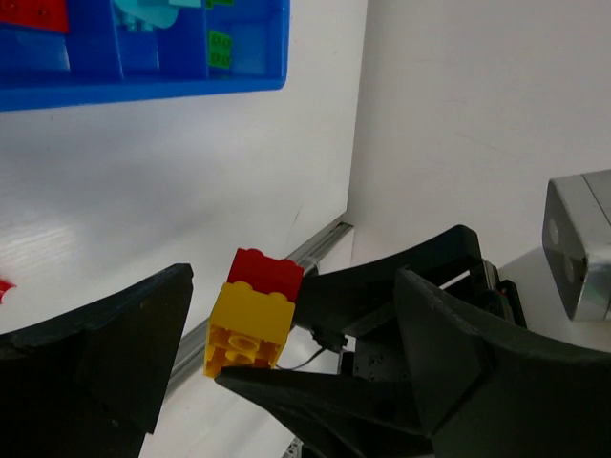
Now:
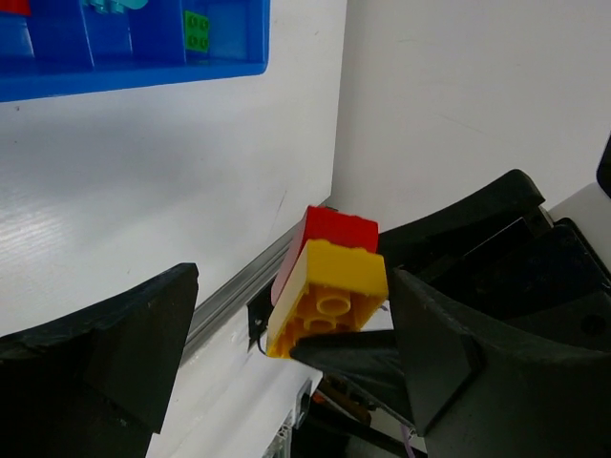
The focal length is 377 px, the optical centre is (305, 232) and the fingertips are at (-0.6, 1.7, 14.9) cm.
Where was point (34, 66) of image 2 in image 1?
[68, 78]
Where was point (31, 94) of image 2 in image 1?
[63, 103]
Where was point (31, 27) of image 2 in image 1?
[68, 43]
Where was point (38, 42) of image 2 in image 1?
[74, 57]
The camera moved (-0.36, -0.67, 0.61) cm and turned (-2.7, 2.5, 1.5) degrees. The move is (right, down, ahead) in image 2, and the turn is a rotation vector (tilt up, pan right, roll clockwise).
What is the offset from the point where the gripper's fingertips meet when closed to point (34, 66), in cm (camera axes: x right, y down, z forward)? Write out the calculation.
Match in image 1: (68, 78)
Lens distortion: small
Without the rotation = (68, 78) rotated by (2.7, -2.5, -1.5) degrees = (35, 59)
Shift in y = 59 - 66 = -7 px, too small to triangulate
Depth by eye: about 21.7 cm
Right of the camera: about -15.8 cm
Down from the camera: about -9.7 cm
From the fingertips = (right, down, depth) - fingertips = (-15.8, -9.7, 21.7) - (-0.6, 1.7, 14.9) = (-15.2, -11.4, 6.8) cm
Between the fingers? no
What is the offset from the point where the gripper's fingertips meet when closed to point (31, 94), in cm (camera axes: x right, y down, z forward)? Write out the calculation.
Match in image 1: (63, 103)
Lens distortion: small
Without the rotation = (63, 103) rotated by (2.7, -2.5, -1.5) degrees = (31, 85)
Shift in y = 85 - 94 = -9 px, too small to triangulate
Depth by eye: about 18.7 cm
Right of the camera: about -13.8 cm
Down from the camera: about -6.9 cm
From the fingertips = (right, down, depth) - fingertips = (-13.8, -6.9, 18.7) - (-0.6, 1.7, 14.9) = (-13.2, -8.6, 3.8) cm
Between the fingers? no
